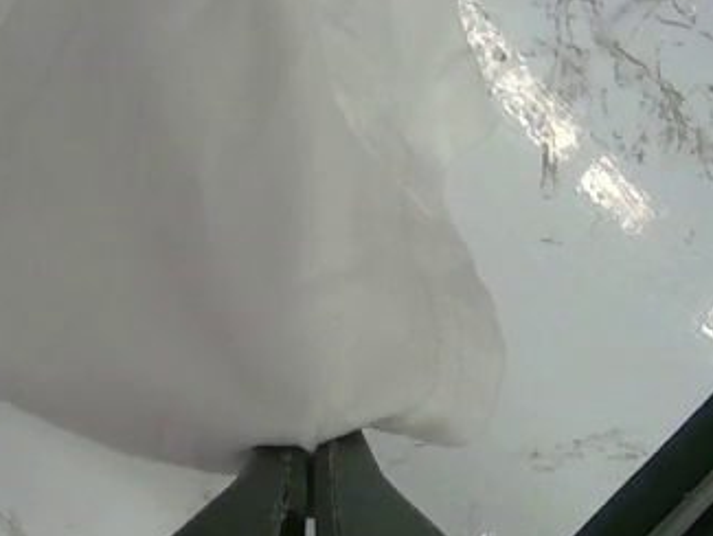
(1) How far away from the viewer does the surface at x=29, y=25 sit?
Solution: around 20.6 cm
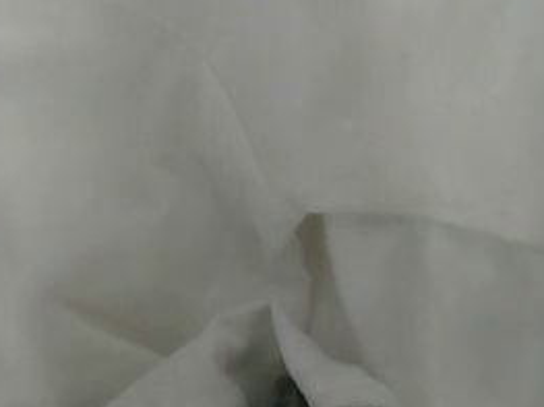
(2) How far away from the viewer does the surface at x=526, y=3 sit?
Solution: around 13.3 cm
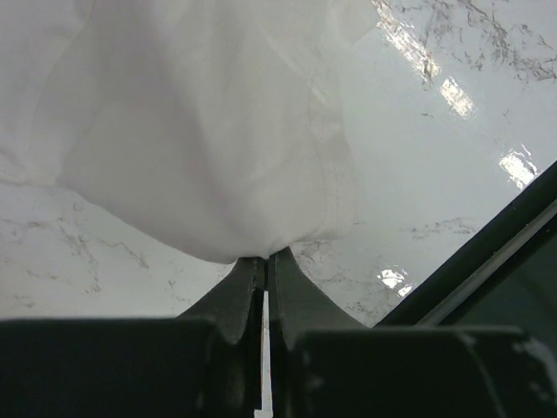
(3) How far away from the viewer does the surface at x=405, y=413 sit?
Solution: around 3.1 cm
